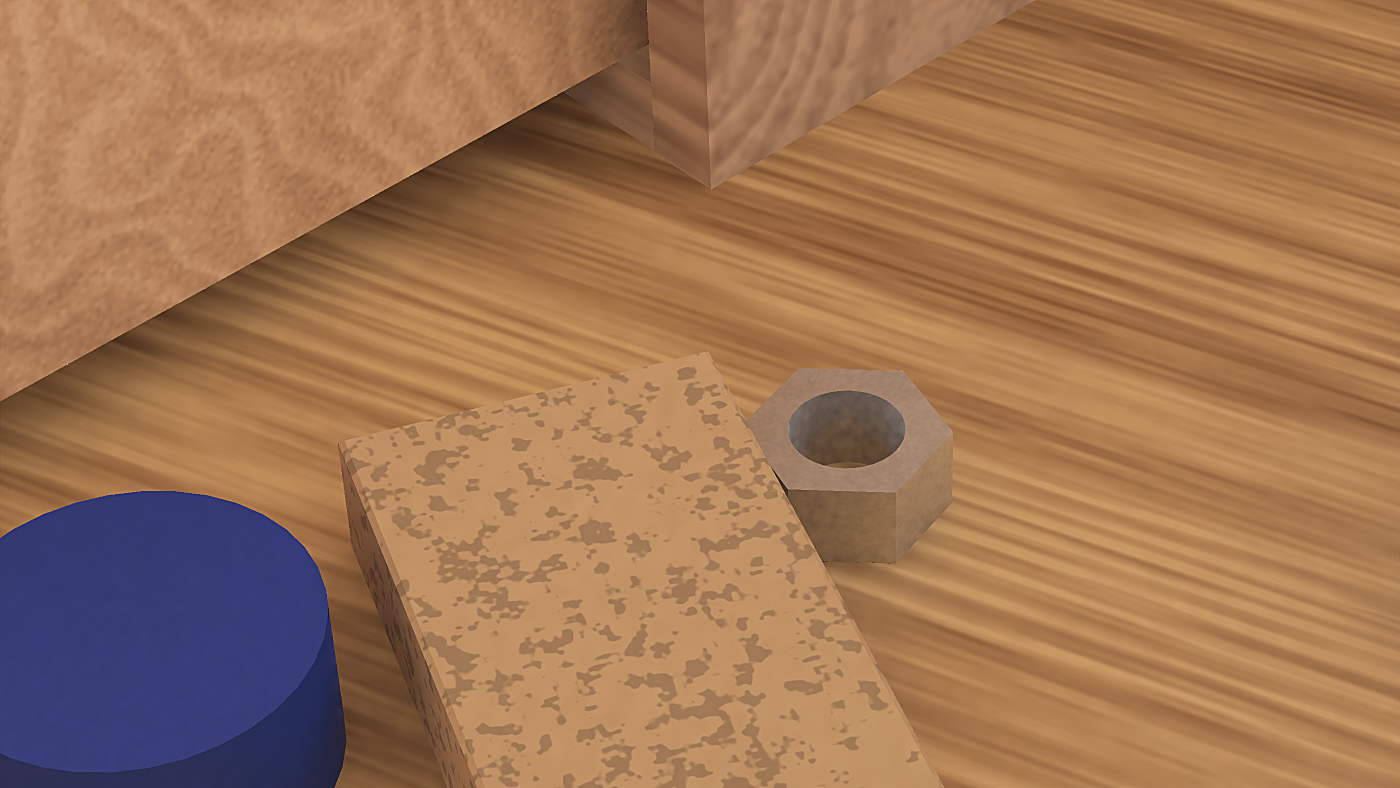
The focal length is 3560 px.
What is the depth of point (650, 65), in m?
0.56
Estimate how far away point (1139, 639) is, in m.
0.48
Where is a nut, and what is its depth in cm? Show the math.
Position in the image: (868, 435)
Endpoints: (818, 368), (912, 543)
Size in pixels = sqrt((912 - 818)^2 + (543 - 368)^2) = 199 px
Actual size ≈ 2.9 cm
Depth = focal length * actual size / size in pixels = 3560 * 2.9 / 199 = 51.9 cm
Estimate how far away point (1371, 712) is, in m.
0.47
